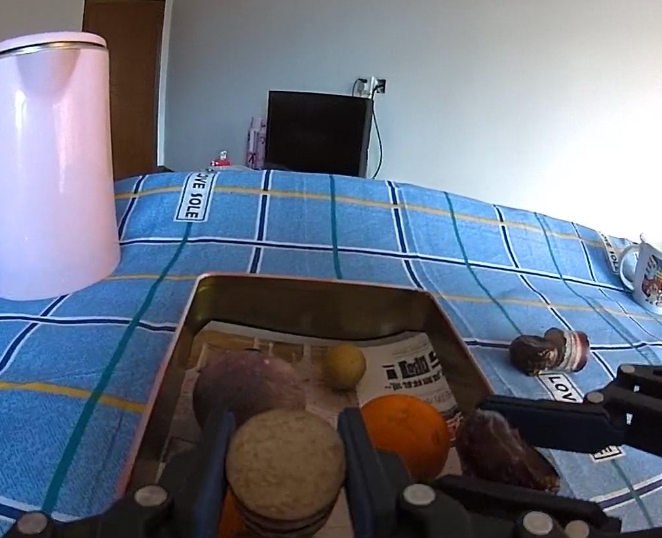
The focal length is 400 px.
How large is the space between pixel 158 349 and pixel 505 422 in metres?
0.202

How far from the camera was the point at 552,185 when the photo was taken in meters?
1.236

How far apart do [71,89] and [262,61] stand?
8.293ft

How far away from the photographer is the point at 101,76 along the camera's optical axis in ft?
0.861

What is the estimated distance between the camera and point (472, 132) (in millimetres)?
1441

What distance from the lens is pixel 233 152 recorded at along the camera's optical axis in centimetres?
289.4

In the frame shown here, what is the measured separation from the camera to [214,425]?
3.95 inches

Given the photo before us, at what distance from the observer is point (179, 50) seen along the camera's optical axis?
3444 mm

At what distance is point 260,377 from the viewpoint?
15.6cm

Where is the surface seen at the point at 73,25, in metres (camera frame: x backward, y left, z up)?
(-2.822, 2.407, 2.548)

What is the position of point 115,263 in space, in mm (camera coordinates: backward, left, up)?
(-331, 196, 9)

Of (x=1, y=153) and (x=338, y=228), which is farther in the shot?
(x=338, y=228)

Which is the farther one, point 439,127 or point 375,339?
point 439,127

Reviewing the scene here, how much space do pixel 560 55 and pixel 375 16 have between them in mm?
928

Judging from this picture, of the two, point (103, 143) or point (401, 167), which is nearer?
point (103, 143)

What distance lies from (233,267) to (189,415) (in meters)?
0.194

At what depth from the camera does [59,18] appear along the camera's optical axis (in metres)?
2.689

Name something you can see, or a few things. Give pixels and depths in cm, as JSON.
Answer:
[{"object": "blue checked cloth", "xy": [2, 343], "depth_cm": 20.0}, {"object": "kettle", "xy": [44, 166], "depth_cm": 24.0}]
